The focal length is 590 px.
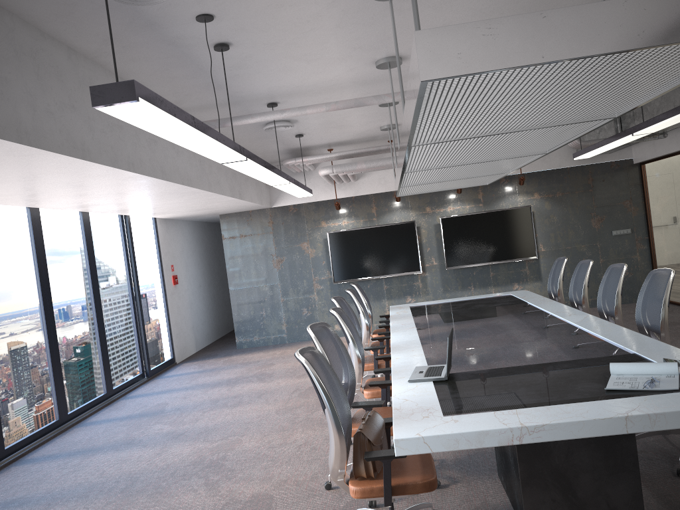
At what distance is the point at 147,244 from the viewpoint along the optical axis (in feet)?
32.1

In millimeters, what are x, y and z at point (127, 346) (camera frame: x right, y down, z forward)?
(-3144, 1353, 8728)

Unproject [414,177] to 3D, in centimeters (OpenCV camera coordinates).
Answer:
(80, -83, 628)

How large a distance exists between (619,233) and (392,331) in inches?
246

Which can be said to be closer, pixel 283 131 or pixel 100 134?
pixel 100 134

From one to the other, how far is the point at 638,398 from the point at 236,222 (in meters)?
8.80

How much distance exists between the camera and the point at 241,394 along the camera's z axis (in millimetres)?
7375

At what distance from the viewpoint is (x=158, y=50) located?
4.48 m

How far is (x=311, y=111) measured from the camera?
6.18 m

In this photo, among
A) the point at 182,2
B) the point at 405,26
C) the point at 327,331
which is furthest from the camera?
the point at 405,26

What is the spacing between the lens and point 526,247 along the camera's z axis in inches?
411

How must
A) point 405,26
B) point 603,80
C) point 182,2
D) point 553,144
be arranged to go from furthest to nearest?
point 553,144 → point 405,26 → point 182,2 → point 603,80

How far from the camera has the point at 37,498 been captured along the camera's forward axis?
4742mm

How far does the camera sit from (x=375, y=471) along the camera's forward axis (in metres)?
3.12

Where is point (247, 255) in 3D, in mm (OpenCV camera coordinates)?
(-1726, 6, 10974)

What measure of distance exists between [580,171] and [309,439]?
7.54 metres

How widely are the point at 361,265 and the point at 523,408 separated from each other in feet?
25.1

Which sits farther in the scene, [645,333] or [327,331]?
[645,333]

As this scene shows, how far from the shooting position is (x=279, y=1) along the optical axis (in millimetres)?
3876

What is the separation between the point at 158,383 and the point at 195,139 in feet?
20.1

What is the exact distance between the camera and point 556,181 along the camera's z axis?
10475mm

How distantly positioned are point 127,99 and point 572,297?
584 cm

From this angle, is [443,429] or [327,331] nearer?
[443,429]
